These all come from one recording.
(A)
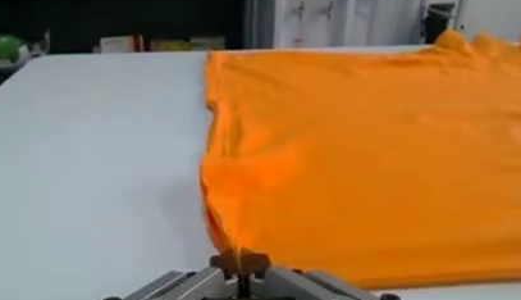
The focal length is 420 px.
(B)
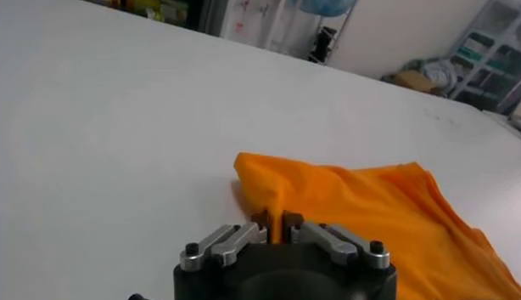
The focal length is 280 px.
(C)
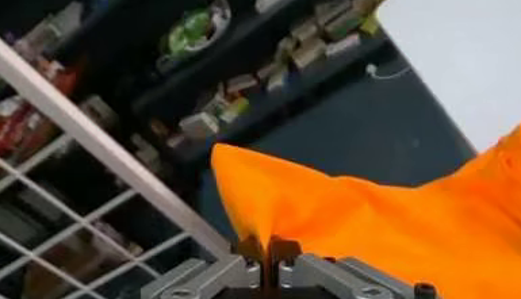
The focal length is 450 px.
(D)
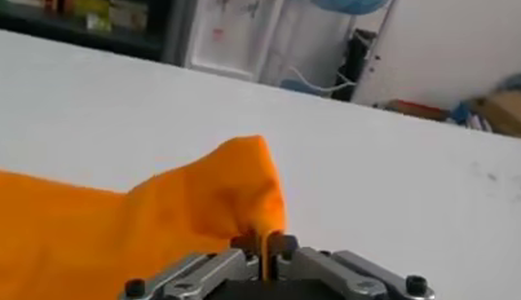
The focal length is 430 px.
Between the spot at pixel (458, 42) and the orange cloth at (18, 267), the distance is 222.1 cm.
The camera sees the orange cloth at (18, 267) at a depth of 24.9 cm.
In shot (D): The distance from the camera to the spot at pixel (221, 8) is 143.1 cm.
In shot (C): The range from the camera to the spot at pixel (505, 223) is 31.5 cm.
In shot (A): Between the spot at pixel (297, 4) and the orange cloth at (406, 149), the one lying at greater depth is the spot at pixel (297, 4).
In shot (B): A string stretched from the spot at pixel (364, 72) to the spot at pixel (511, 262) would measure 218.5 cm.
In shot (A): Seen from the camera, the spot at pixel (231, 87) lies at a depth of 47.6 cm.
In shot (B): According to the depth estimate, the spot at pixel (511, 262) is 32.8 cm from the camera.
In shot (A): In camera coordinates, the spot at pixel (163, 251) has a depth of 23.5 cm.
